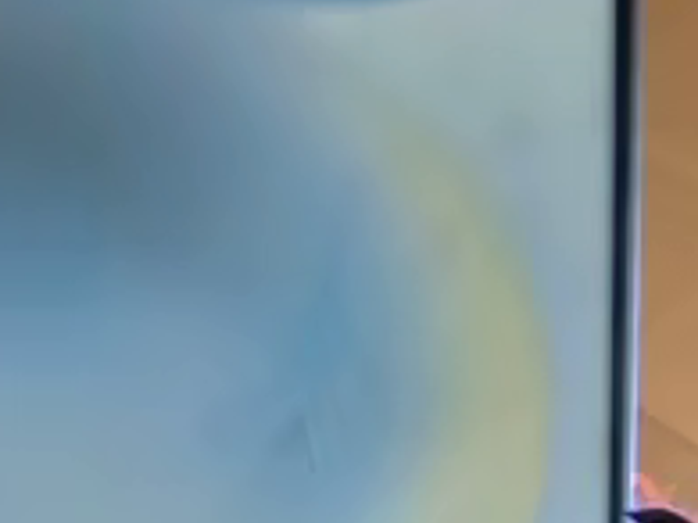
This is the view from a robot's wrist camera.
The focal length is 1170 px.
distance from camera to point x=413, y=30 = 11.6 centimetres
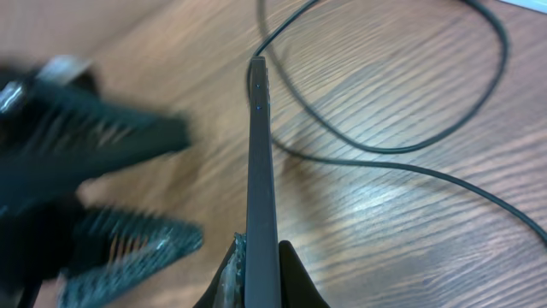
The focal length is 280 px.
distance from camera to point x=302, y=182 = 26.9 centimetres
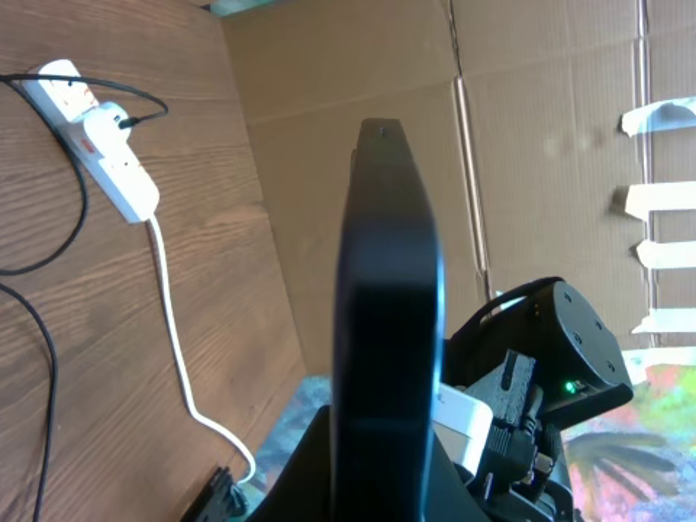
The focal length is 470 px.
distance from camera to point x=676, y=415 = 96.9 centimetres
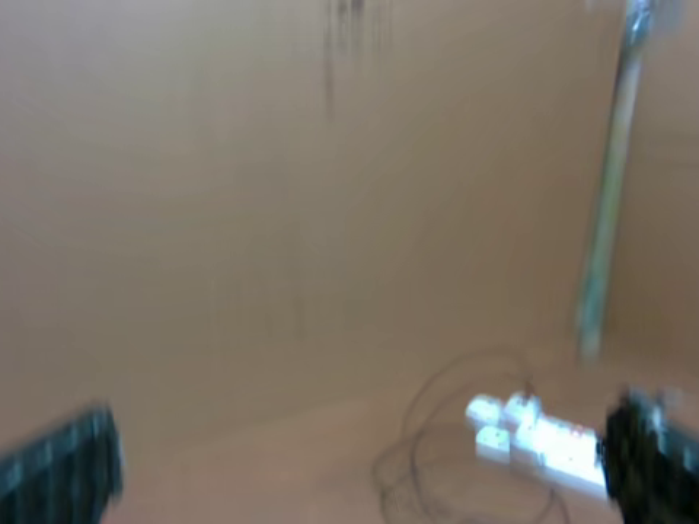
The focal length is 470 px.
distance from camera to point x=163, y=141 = 60.4 centimetres
